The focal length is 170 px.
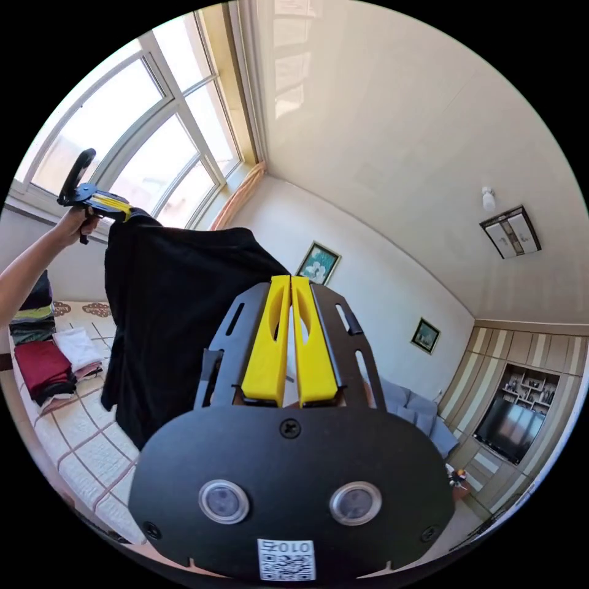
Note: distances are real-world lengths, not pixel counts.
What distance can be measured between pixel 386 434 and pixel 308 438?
2.6 cm

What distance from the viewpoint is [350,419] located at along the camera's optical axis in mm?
46

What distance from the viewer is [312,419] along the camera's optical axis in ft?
0.152

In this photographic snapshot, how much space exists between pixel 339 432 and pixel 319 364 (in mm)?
30

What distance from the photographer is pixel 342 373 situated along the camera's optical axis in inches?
2.59

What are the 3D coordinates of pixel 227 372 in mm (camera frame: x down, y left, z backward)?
(30, 28, -65)

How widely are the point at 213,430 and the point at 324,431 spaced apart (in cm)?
3.5

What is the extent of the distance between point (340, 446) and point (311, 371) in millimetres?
32

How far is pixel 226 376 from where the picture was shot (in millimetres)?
63

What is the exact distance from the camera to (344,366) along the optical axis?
0.068 meters

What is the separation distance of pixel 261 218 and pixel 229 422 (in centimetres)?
250.8

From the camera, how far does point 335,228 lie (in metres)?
2.203

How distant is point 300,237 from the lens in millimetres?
2215

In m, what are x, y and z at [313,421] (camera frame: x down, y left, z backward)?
(0.038, -0.006, -0.046)

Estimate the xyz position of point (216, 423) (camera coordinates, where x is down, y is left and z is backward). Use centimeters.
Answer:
(4.0, 2.5, -4.4)

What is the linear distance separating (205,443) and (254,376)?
0.105 ft

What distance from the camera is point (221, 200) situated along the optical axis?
6.554 feet

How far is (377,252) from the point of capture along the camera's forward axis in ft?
7.144
